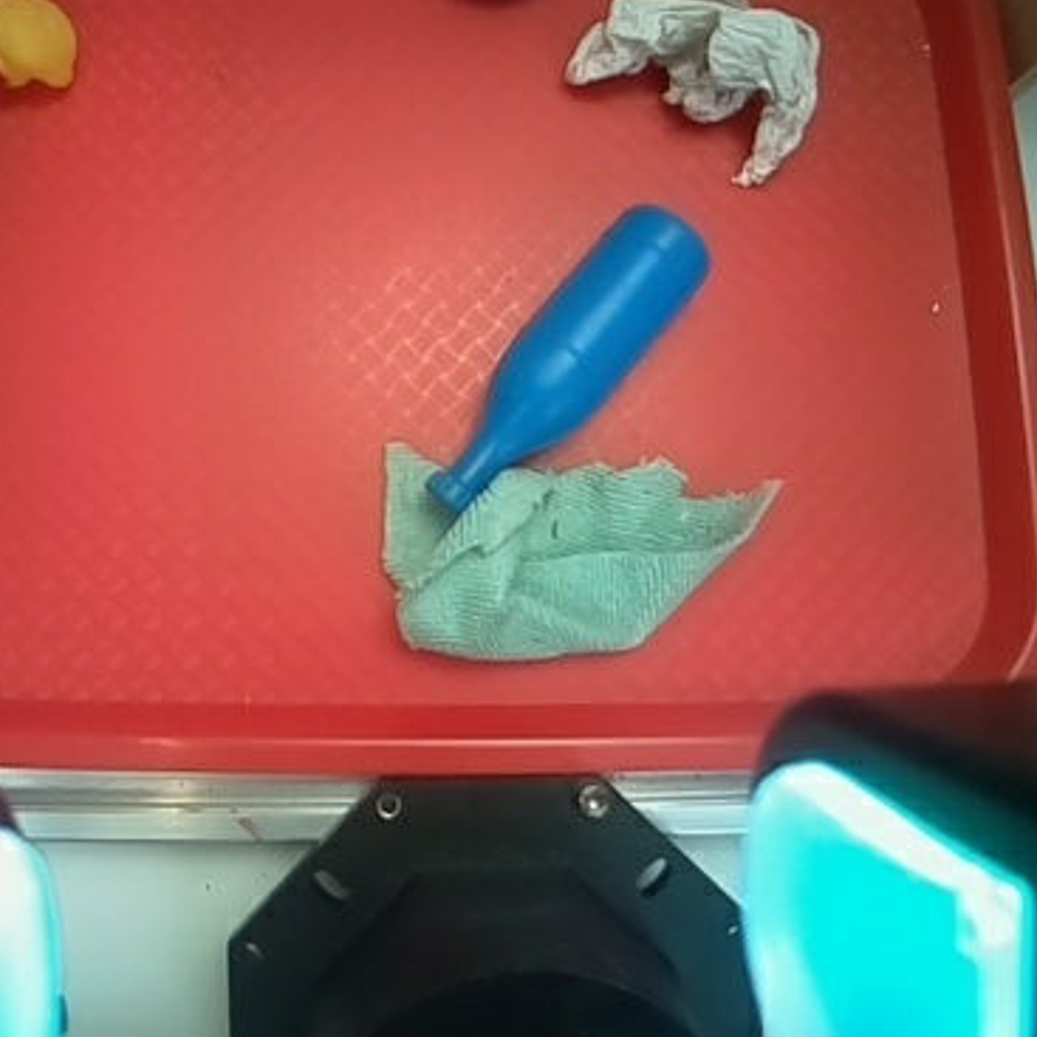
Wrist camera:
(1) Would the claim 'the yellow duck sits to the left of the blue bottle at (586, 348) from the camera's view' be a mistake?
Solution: no
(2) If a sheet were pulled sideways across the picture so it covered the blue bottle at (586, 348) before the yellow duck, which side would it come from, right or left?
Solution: right
